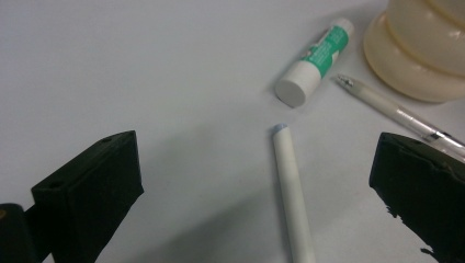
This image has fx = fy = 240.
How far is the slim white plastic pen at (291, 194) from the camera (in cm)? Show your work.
Actual size ~ 1.4 cm
Endpoints: (282, 196), (302, 192)
Size in pixels = sqrt((302 - 282)**2 + (196 - 192)**2) = 20 px
Distance = focal length * actual size / size in pixels = 240 * 1.4 / 20 = 16.8 cm
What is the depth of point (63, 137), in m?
0.160
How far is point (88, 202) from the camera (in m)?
0.063
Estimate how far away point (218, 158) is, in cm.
16.4
